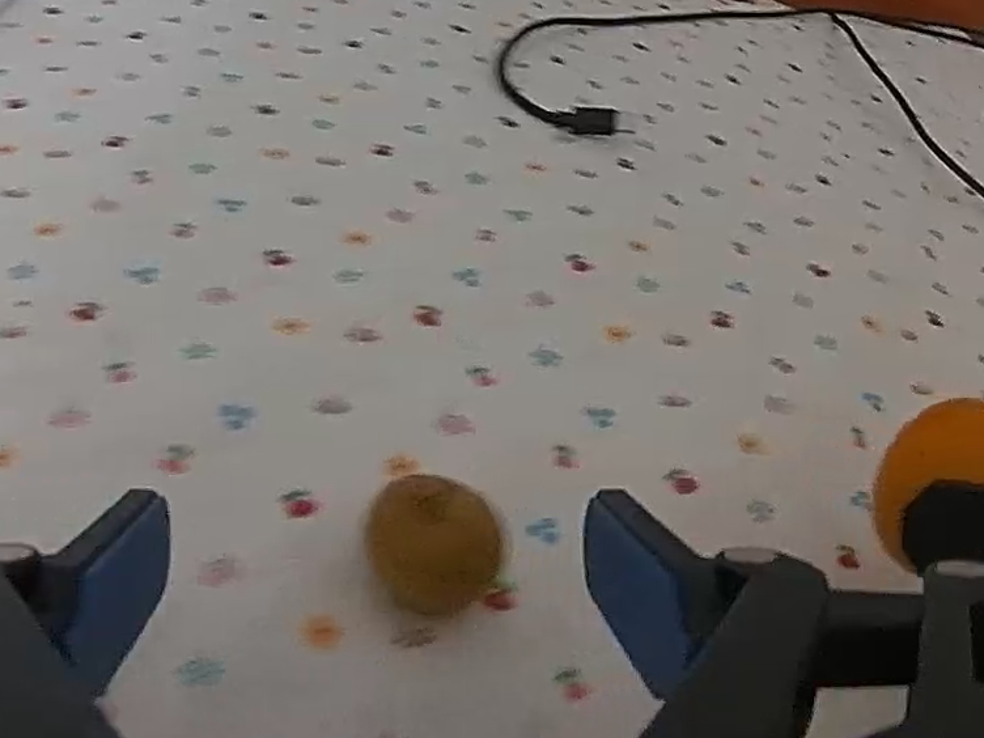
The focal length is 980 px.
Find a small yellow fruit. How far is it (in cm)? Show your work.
Position in the image: (433, 539)
Edge pixels: (393, 482), (474, 600)
Apparent size = sqrt((474 - 393)^2 + (600 - 482)^2) = 143 px
Actual size: about 2.8 cm
Depth = focal length * actual size / apparent size = 980 * 2.8 / 143 = 19.2 cm
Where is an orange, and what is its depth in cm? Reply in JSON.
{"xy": [965, 440], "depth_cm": 16.1}
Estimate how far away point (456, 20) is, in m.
0.43
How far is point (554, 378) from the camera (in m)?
0.25
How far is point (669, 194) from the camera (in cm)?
33.3
